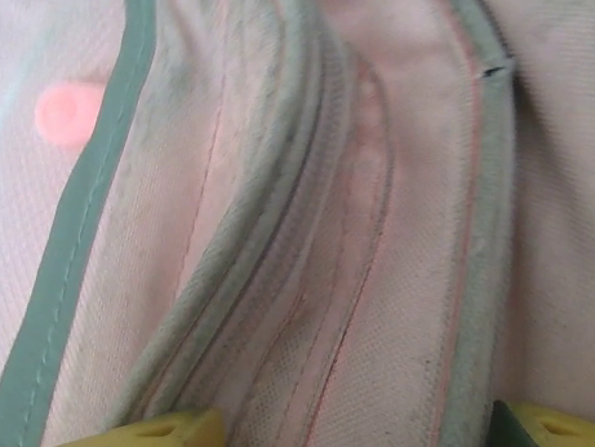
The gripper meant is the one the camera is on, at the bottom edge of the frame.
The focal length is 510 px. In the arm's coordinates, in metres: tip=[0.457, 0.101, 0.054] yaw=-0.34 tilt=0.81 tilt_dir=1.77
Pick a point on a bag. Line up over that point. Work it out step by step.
Bag: at (372, 327)
Going straight down, the gripper lands at: (358, 428)
Gap right in the picture ≈ 0.004 m
Gap up in the picture ≈ 0.018 m
Picture right, in the arm's axes = (cos(yaw), sin(yaw)) = (cos(-0.34), sin(-0.34)) = (0.943, -0.333)
Picture up, in the arm's axes = (-sin(yaw), cos(yaw)) = (0.333, 0.943)
Move = gap right × picture right + gap up × picture up = 0.004 × (0.943, -0.333) + 0.018 × (0.333, 0.943) = (0.010, 0.016) m
Target = tip + move = (0.457, 0.101) + (0.010, 0.016) = (0.467, 0.117) m
Length of the move = √(0.010² + 0.016²) = 0.019 m
Already lined up (within 0.02 m)? 0.019 < 0.02, so yes
